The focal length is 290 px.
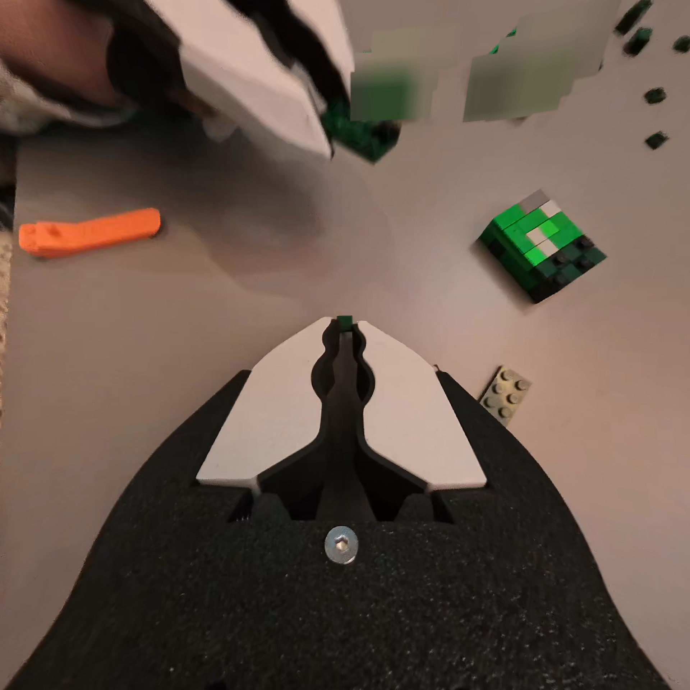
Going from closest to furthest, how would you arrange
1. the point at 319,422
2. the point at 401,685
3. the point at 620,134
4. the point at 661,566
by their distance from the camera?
the point at 401,685 < the point at 319,422 < the point at 661,566 < the point at 620,134

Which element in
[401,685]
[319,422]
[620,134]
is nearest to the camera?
[401,685]

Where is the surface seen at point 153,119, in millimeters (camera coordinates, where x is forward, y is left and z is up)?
(188, 124, 146)

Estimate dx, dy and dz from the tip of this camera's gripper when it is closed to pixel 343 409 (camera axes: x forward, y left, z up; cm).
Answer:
(0.2, 0.1, -4.2)

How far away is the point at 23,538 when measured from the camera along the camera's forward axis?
5.32 inches

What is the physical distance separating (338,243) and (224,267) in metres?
0.066

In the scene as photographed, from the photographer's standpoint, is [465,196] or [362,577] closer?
[362,577]

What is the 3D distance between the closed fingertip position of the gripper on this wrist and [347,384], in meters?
0.030

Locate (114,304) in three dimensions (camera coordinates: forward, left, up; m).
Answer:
(0.160, 0.128, 0.022)

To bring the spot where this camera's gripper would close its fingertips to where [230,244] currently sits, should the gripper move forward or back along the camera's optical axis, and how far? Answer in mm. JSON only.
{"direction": "forward", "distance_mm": 23}

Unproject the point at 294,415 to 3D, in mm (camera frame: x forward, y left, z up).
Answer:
(79, 14, -19)

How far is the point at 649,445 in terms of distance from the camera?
138 millimetres

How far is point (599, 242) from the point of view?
16.2 centimetres

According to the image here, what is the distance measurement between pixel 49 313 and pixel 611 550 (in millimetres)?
303

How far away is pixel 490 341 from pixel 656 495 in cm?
10.0

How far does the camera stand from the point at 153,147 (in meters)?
0.182

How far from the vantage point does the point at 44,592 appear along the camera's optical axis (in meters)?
0.130

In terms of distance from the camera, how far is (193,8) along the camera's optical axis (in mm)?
92

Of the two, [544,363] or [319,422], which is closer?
[319,422]

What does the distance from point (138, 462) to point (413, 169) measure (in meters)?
0.219

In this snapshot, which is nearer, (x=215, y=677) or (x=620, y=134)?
(x=215, y=677)

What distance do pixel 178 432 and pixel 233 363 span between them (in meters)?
0.081

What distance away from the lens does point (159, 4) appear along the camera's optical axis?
8.8 centimetres

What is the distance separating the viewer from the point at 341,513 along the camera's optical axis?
13.5 centimetres

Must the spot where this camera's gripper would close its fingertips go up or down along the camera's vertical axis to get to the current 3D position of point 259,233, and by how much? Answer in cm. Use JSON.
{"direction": "up", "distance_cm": 5.5}

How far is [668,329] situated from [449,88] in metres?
0.190

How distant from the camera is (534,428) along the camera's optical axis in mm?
141
